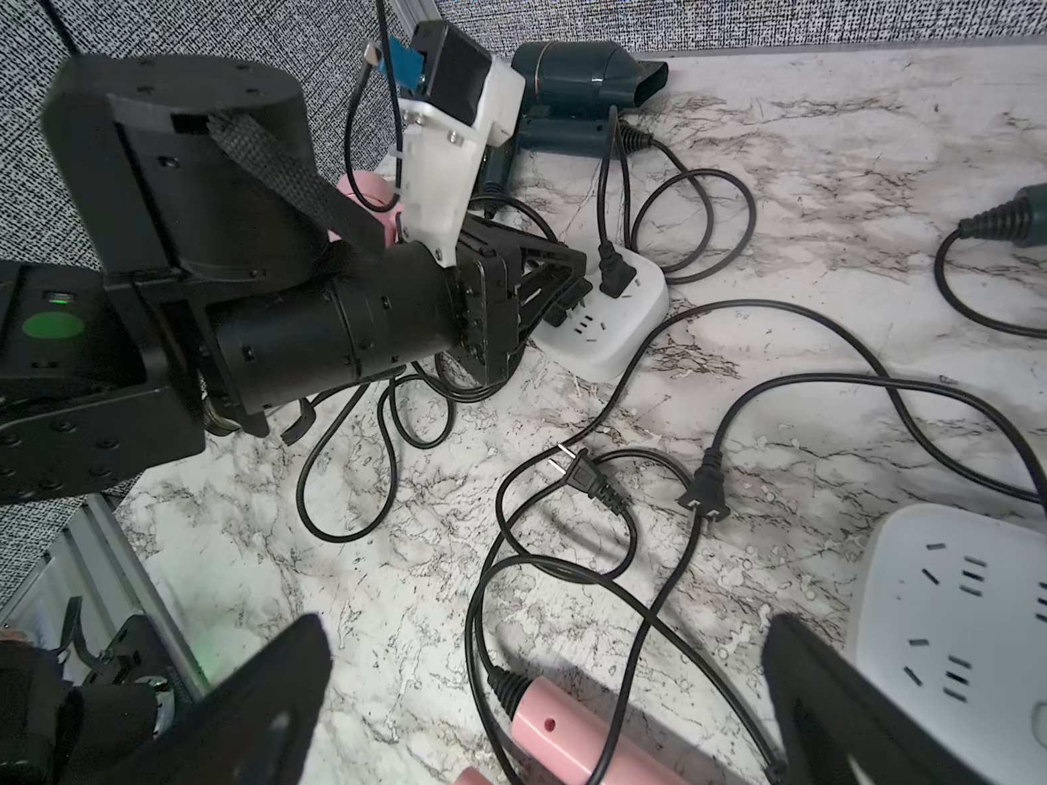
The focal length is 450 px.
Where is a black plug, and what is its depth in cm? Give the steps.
Pixel: (585, 478)
Edges: (558, 445), (615, 513)
Apparent size = sqrt((615 - 558)**2 + (513 - 445)**2) = 89 px
Real size ~ 5.8 cm
Depth = focal length * real size / apparent size = 450 * 5.8 / 89 = 29.3 cm
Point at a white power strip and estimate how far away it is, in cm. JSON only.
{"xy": [594, 342], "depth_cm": 34.1}
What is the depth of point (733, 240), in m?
0.370
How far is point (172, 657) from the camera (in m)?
0.392
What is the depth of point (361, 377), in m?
0.210
